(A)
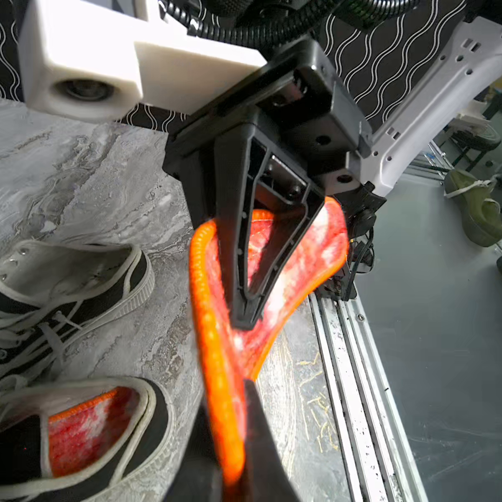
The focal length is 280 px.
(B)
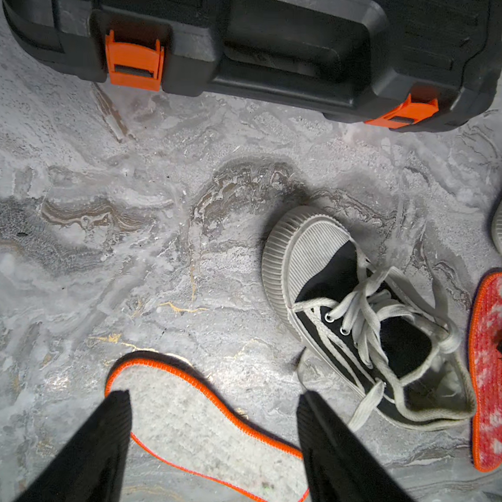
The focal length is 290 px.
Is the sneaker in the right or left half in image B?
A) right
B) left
A)

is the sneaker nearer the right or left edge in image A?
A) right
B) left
B)

